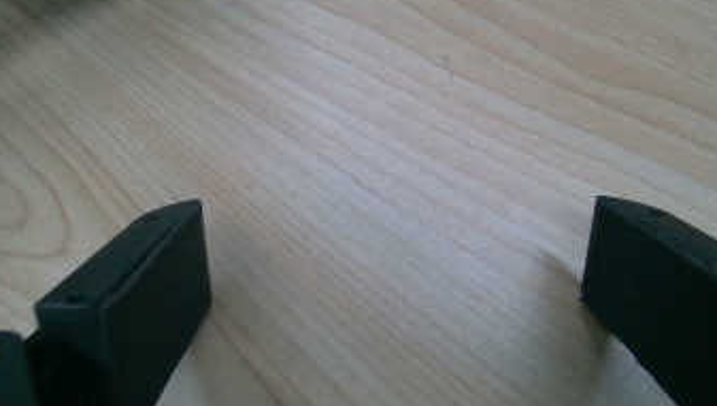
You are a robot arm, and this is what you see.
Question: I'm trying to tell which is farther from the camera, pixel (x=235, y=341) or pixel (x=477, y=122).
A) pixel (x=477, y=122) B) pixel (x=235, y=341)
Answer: A

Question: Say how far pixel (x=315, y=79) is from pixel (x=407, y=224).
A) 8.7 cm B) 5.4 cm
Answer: B

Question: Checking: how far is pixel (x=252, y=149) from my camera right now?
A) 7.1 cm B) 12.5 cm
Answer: B

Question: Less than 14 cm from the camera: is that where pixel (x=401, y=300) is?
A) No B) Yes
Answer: B

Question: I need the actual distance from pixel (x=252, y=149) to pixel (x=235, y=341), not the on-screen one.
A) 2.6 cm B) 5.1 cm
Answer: B

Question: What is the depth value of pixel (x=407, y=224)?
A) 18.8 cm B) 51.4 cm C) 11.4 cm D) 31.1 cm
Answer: C

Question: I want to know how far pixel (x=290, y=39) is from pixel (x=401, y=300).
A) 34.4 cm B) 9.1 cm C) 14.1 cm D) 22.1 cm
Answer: B

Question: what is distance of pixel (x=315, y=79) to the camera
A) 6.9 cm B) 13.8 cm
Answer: B

